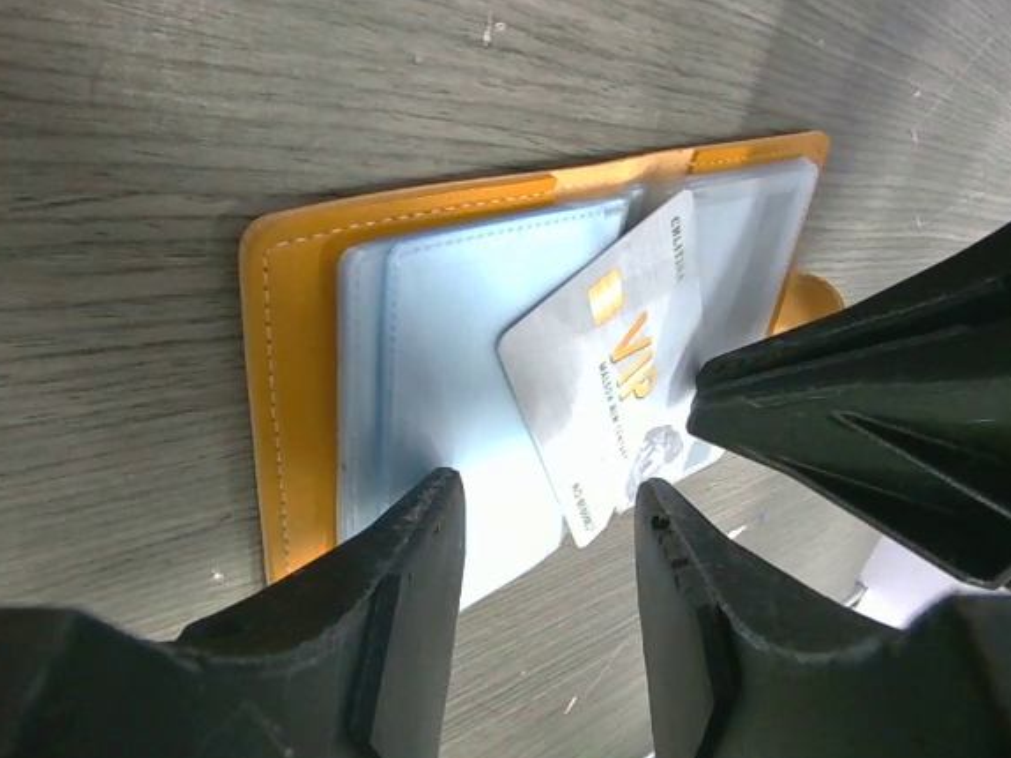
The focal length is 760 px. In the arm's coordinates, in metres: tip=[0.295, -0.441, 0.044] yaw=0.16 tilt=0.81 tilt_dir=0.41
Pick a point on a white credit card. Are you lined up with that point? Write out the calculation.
White credit card: pixel (597, 353)
Where the gripper would land if lowered straight down: (493, 447)
Error right in the image ≈ 0.027 m
Error up in the image ≈ 0.012 m
Image right, in the arm's axes = (cos(yaw), sin(yaw)) = (cos(0.16), sin(0.16)) = (0.987, 0.159)
Image up, in the arm's axes = (-sin(yaw), cos(yaw)) = (-0.159, 0.987)
Move = error right × image right + error up × image up = 0.027 × (0.987, 0.159) + 0.012 × (-0.159, 0.987) = (0.025, 0.016) m
Goal = tip + move = (0.295, -0.441) + (0.025, 0.016) = (0.320, -0.425) m
Length of the move = √(0.025² + 0.016²) = 0.030 m
Lined up (within 0.02 m)? 0.030 ≥ 0.02, so no
